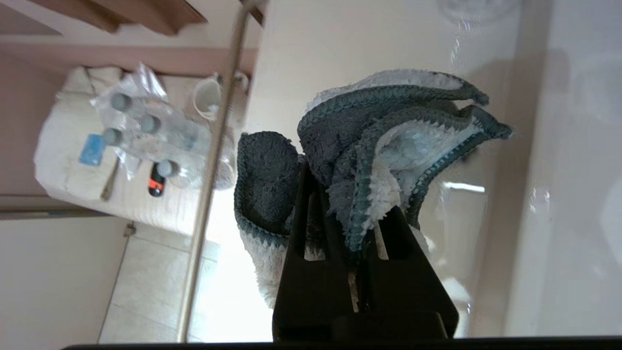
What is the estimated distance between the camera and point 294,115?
13.54 inches

